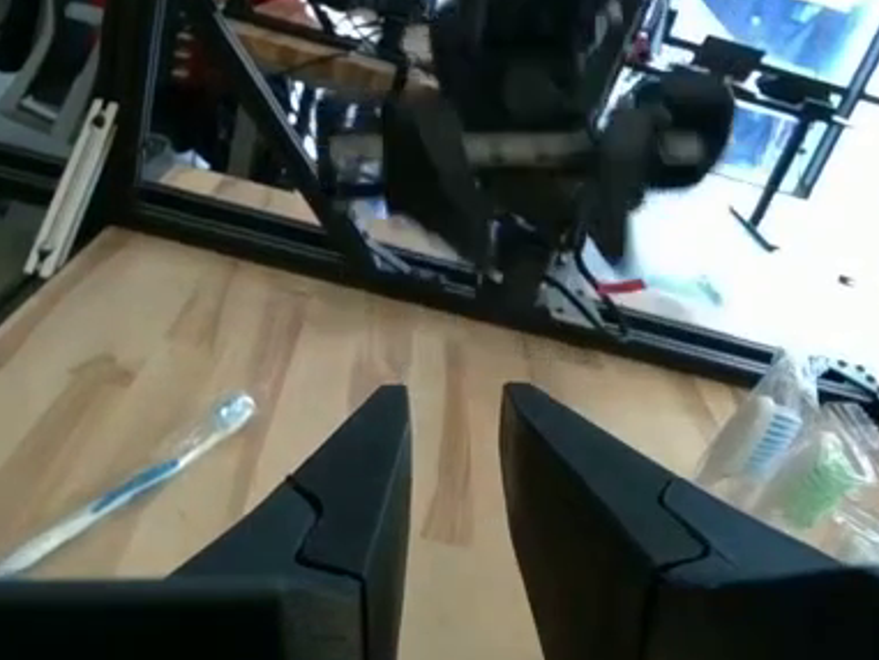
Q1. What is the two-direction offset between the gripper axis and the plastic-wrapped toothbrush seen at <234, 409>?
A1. It's 11.2 centimeters to the left and 17.3 centimeters down in the gripper's frame.

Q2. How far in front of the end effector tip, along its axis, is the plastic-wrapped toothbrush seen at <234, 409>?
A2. 31.4 centimeters forward.

